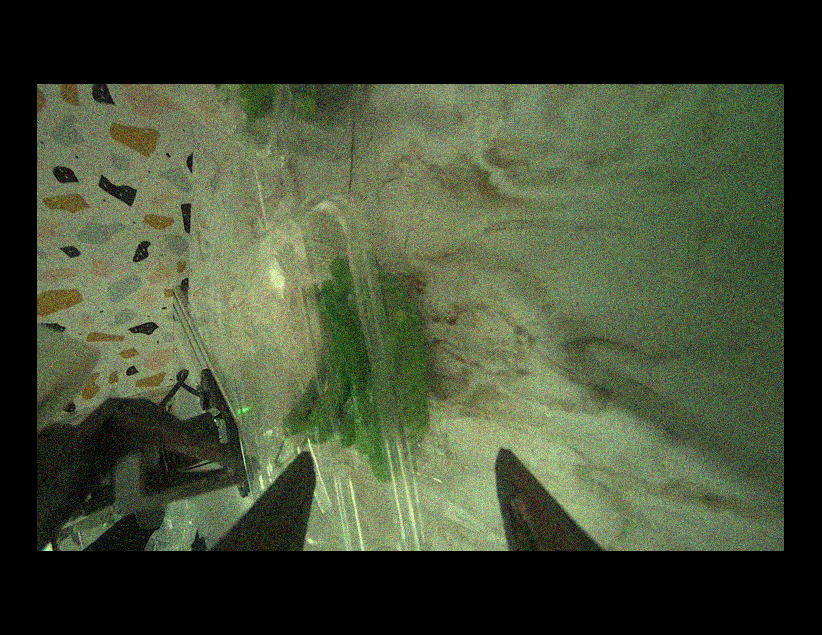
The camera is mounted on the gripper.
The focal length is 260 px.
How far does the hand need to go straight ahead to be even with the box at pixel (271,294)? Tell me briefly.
19.3 centimetres more.
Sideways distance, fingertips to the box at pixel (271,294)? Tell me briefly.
It comes to 14.4 centimetres left.
